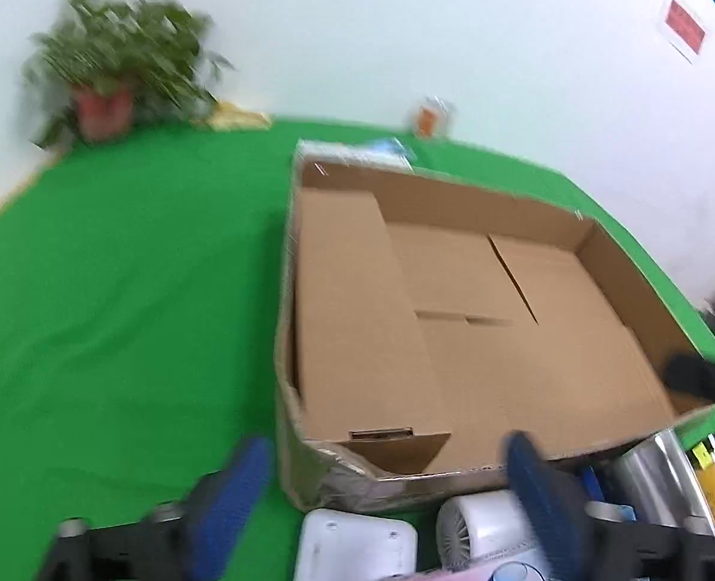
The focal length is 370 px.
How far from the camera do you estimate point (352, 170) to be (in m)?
0.409

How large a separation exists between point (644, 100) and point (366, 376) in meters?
1.400

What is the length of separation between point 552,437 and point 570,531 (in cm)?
24.8

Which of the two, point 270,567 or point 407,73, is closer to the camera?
point 270,567

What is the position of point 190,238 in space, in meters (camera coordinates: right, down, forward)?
(-0.195, -0.065, 0.398)

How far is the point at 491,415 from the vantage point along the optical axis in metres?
0.275

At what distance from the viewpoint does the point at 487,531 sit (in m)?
0.156

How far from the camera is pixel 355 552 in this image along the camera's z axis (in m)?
0.165

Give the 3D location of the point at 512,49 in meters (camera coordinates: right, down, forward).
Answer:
(0.392, -0.662, 0.767)

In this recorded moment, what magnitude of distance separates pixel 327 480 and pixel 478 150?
3.181ft

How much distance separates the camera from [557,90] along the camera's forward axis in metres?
0.852

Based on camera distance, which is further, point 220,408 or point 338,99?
point 338,99

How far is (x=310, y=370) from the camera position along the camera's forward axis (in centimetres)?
19.6

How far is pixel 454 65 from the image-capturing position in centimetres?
79.6

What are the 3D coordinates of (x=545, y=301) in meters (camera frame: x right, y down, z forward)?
(0.230, 0.008, 0.411)

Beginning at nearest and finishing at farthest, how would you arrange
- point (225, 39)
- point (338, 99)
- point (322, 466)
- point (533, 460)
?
point (533, 460) → point (322, 466) → point (225, 39) → point (338, 99)

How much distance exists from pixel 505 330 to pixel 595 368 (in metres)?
0.117

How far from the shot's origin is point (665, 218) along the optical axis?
1.256 meters

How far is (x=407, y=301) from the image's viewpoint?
260mm

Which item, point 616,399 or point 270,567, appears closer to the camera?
point 270,567

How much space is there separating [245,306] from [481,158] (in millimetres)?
770

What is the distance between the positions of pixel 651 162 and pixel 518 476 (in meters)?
1.579

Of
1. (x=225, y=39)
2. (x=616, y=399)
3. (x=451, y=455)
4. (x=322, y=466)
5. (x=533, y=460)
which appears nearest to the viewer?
(x=533, y=460)
